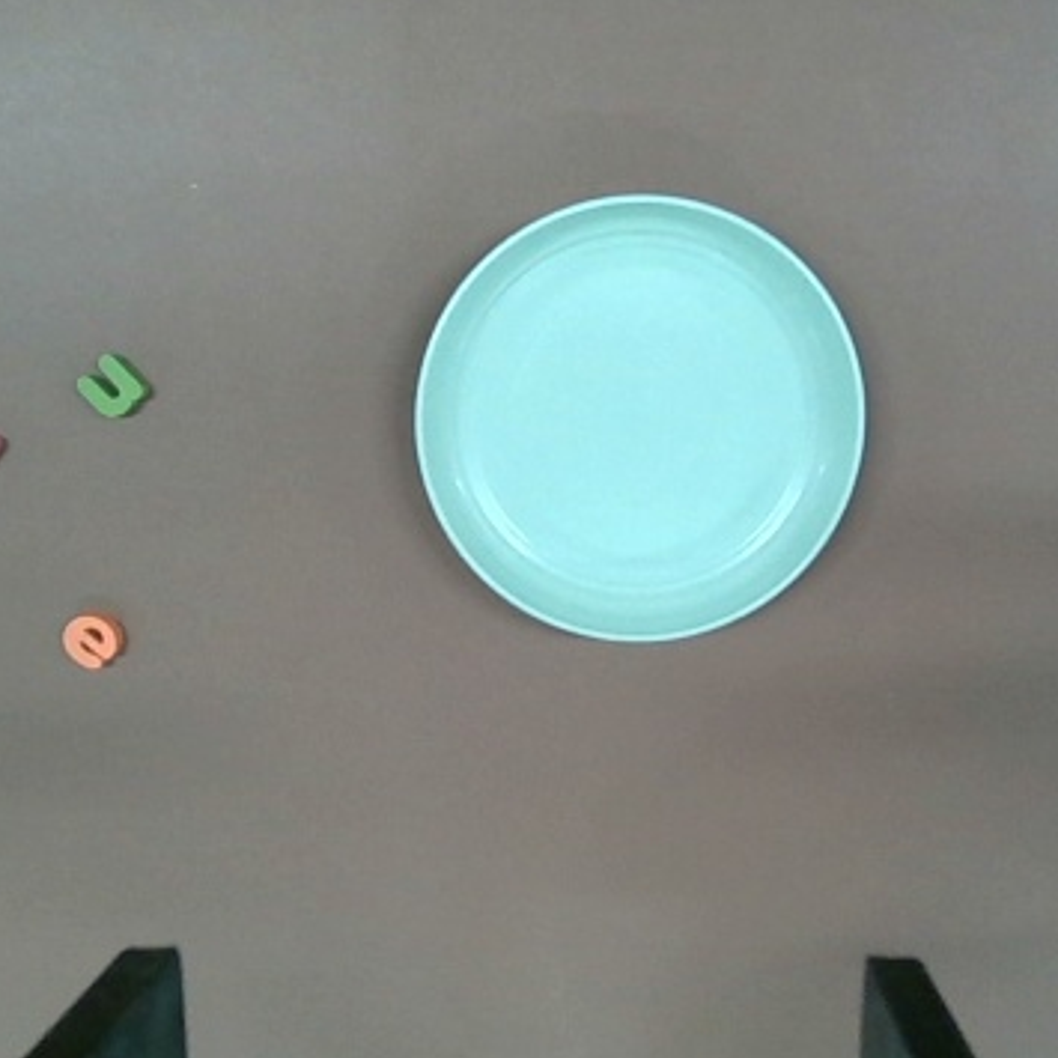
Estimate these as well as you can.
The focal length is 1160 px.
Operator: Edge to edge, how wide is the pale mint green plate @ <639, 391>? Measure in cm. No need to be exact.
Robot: Approximately 20 centimeters.
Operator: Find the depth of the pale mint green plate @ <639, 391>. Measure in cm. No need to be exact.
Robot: Roughly 53 centimeters from the viewpoint.
